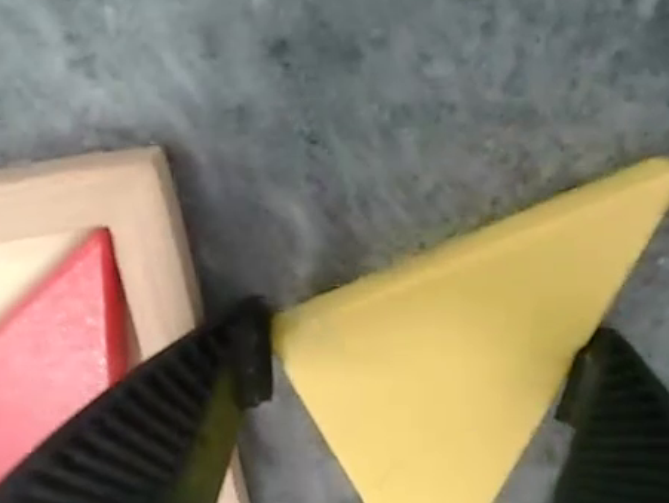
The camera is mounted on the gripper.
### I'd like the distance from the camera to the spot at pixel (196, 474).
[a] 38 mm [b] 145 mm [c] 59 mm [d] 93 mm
d

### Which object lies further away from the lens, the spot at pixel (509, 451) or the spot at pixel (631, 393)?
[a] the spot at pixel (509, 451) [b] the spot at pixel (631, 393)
a

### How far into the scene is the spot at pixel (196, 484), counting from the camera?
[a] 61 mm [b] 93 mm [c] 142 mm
b

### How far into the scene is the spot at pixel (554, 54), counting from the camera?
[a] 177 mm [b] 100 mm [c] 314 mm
b

